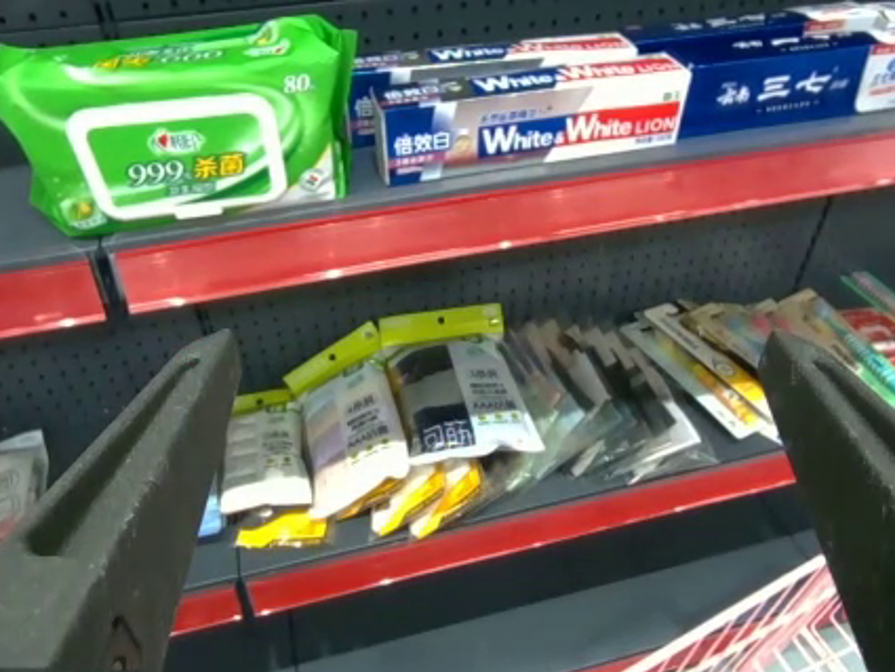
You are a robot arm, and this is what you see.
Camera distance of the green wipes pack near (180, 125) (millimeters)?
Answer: 399 mm.
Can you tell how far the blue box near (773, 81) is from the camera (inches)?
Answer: 20.1 in.
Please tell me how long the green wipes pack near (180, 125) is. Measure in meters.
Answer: 0.185 m.
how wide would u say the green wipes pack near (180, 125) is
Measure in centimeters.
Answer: 10.4 cm.
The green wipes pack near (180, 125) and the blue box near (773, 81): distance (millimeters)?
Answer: 419 mm.
